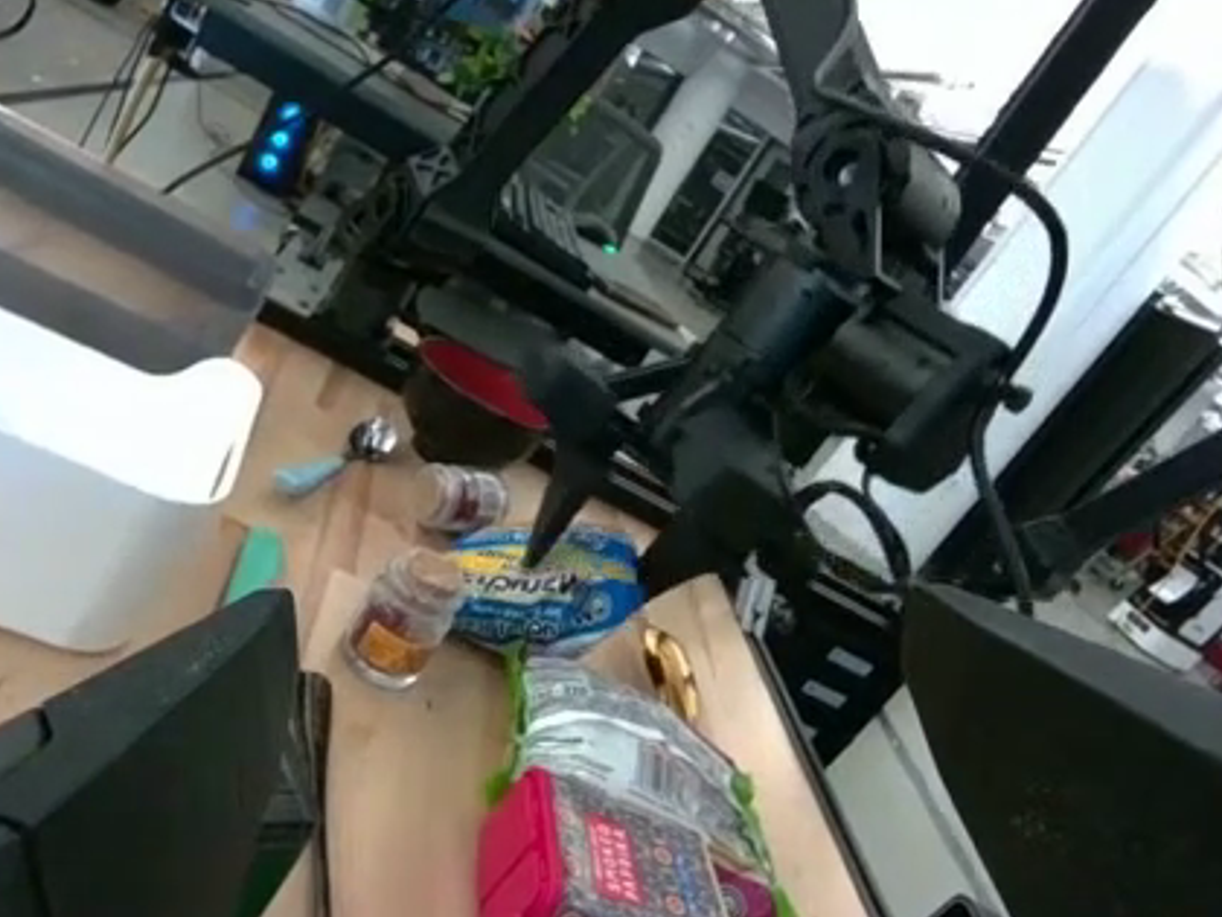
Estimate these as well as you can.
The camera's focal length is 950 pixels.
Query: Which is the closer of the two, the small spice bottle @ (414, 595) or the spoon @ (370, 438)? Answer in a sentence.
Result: Of the two, the small spice bottle @ (414, 595) and the spoon @ (370, 438), the one nearest the camera is the small spice bottle.
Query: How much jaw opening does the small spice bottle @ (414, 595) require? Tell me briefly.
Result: The small spice bottle @ (414, 595) measures 38 mm across.
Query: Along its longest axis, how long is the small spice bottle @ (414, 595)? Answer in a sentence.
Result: The true length of the small spice bottle @ (414, 595), not its pixel size, is 65 mm.
